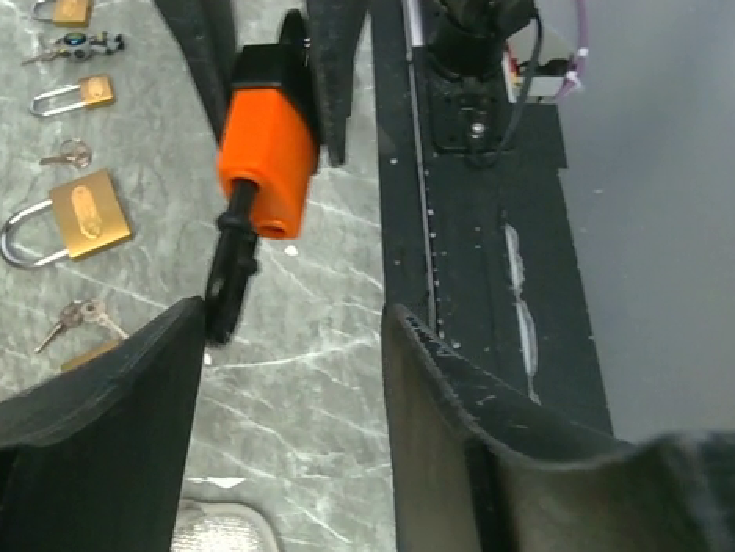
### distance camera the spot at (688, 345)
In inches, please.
18.9 inches.

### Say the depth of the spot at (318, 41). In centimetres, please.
16.0 centimetres.

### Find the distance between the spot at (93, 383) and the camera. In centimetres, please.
9.1 centimetres.

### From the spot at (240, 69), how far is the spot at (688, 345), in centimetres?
43.2 centimetres.

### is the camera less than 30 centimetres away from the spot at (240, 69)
Yes.

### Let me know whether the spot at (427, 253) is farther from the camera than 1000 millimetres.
No.

